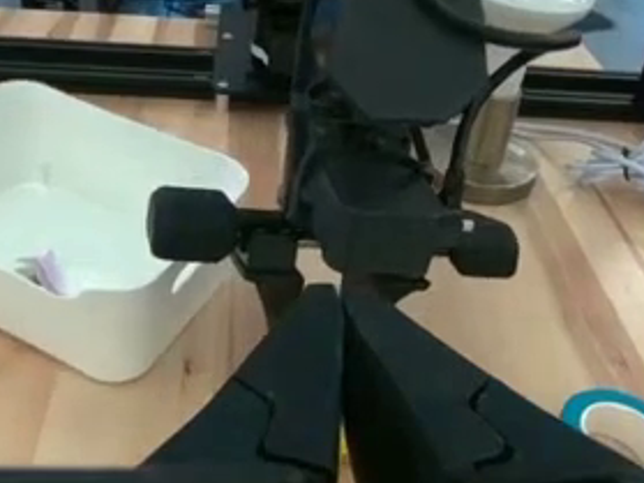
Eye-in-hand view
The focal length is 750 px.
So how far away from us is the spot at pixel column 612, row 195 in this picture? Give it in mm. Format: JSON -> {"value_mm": 630}
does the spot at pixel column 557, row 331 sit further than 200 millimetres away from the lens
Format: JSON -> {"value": true}
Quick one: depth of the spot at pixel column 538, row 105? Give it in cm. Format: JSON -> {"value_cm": 72.4}
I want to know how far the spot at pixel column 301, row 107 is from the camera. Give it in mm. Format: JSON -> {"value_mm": 366}
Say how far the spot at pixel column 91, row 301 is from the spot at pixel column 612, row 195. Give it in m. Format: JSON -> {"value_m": 0.442}
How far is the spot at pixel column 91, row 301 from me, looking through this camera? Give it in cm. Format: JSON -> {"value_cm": 37.9}
